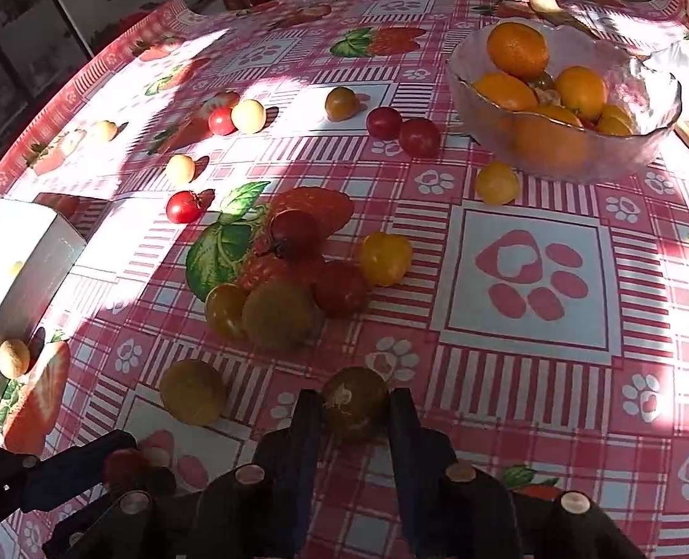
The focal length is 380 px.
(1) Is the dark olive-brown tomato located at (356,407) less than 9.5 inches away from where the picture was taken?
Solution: yes
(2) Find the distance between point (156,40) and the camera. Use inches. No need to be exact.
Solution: 19 inches.
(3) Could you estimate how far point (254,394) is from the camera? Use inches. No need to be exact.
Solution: I'd say 6 inches.
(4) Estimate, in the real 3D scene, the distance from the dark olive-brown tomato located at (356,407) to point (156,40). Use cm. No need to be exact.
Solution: Roughly 65 centimeters in a straight line.
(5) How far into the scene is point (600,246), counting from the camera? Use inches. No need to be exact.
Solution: Estimated at 6 inches.
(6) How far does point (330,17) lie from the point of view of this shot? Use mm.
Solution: The camera is 376 millimeters from point (330,17).
